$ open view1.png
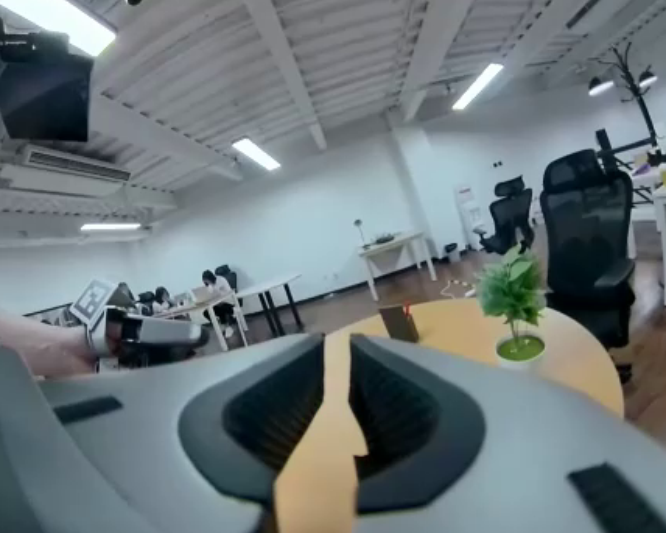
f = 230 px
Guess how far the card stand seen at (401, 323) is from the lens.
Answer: 2.5 feet
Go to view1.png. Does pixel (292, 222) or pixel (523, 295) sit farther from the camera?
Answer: pixel (292, 222)
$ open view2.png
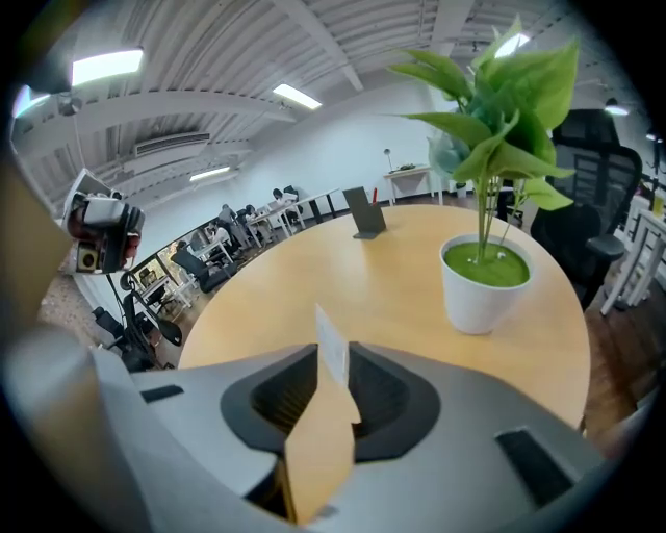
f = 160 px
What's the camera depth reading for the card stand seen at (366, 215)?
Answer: 1.6 feet
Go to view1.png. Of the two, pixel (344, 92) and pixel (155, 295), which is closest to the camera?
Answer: pixel (344, 92)
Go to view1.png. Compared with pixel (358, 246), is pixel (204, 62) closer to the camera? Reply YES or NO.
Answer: YES
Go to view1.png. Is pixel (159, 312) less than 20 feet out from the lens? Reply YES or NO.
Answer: YES
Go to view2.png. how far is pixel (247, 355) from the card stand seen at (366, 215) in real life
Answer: 1.6 feet
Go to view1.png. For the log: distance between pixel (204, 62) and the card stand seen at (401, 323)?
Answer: 8.4 feet
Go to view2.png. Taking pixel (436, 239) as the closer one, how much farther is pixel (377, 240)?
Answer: 0.3 feet
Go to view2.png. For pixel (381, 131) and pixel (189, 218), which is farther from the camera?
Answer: pixel (189, 218)
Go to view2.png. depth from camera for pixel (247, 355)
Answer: 0.8 feet
